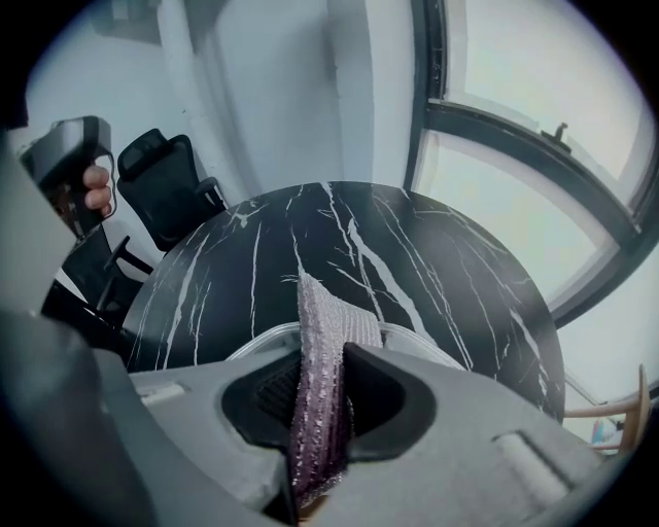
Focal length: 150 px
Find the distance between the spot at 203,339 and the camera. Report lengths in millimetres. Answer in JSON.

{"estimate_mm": 154}

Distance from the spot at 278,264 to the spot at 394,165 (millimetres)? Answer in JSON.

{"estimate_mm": 453}

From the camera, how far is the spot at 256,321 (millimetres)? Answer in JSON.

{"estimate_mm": 167}

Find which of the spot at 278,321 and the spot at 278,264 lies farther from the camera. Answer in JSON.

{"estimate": "spot at 278,264"}

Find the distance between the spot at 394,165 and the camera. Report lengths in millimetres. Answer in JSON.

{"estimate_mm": 412}

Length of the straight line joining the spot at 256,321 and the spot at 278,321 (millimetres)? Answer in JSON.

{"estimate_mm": 28}

